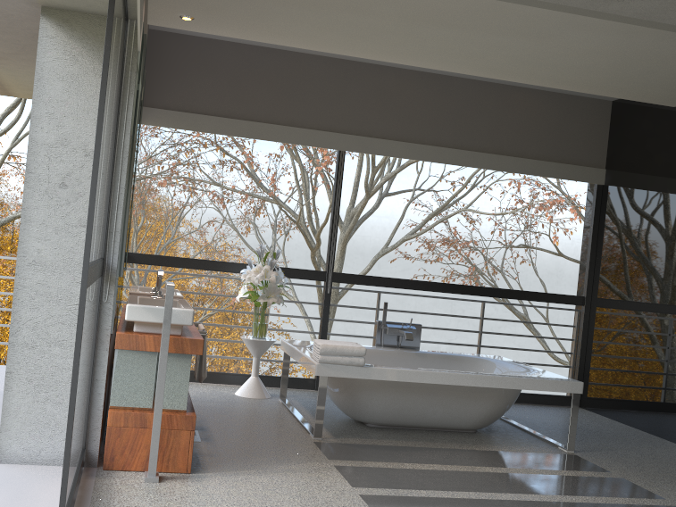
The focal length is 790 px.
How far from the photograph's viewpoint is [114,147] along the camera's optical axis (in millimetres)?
4013

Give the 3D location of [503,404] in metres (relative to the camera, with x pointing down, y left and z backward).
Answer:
(1.11, -1.21, -5.85)

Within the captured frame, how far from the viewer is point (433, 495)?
13.8ft

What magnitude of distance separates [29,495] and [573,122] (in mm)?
6047

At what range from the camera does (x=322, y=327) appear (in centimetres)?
715

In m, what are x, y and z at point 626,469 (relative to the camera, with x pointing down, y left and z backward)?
(1.43, -1.91, -5.30)

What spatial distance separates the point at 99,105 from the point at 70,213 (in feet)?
4.36

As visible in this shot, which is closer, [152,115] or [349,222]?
[152,115]

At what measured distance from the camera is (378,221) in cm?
892

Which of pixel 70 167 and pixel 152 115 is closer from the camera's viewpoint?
pixel 70 167

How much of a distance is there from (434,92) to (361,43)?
67.8 inches

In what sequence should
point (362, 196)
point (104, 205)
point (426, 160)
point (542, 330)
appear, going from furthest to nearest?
1. point (542, 330)
2. point (362, 196)
3. point (426, 160)
4. point (104, 205)

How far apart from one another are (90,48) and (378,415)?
125 inches

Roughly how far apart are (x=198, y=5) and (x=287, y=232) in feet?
54.7

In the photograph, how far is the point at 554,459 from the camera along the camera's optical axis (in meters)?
5.39

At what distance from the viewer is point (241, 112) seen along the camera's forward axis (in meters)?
6.93

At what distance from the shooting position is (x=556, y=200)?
1938 centimetres

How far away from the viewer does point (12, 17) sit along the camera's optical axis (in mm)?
4201

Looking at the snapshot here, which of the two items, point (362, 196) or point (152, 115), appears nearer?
point (152, 115)

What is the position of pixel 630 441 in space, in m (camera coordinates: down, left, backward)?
(1.48, -2.30, -6.32)

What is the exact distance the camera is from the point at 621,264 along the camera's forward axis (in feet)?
24.2

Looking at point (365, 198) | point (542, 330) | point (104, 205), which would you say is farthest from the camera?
point (365, 198)

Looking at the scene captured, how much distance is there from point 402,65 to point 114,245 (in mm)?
3957
